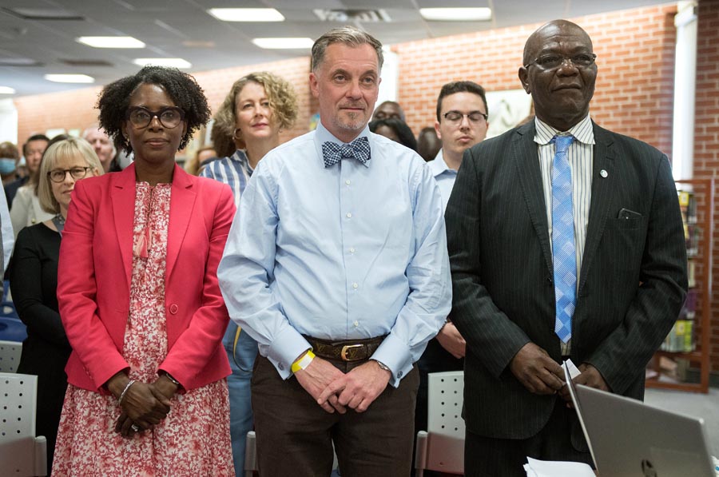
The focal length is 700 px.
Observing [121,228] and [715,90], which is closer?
[121,228]

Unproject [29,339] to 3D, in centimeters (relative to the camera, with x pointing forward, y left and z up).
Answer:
(291, 137, -42)

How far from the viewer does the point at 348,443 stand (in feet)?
6.28

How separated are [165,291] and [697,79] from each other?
633cm

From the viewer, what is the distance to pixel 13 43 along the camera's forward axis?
9.79m

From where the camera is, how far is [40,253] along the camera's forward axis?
292 cm

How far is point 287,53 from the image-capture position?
9812mm

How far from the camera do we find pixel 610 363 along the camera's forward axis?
1862 millimetres

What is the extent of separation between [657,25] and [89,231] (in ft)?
22.7

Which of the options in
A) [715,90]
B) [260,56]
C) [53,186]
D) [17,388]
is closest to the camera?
[17,388]

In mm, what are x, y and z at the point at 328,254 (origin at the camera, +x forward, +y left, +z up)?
(1898, 83, -43)

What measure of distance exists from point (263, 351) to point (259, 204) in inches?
16.0

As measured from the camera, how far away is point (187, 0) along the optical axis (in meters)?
7.43

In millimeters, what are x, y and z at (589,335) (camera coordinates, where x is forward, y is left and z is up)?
(1921, -632, -265)

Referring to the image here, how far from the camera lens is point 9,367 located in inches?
124

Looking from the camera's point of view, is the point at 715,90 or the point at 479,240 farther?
the point at 715,90

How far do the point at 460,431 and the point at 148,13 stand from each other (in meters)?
6.95

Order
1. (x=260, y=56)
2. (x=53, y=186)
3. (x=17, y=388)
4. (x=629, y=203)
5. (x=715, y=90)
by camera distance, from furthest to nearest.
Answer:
1. (x=260, y=56)
2. (x=715, y=90)
3. (x=53, y=186)
4. (x=17, y=388)
5. (x=629, y=203)

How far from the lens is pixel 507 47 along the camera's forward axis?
8305 mm

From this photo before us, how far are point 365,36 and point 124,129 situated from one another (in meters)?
0.94

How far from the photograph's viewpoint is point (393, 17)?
305 inches

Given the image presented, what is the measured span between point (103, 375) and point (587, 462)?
1396 millimetres

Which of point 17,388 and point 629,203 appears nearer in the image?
point 629,203
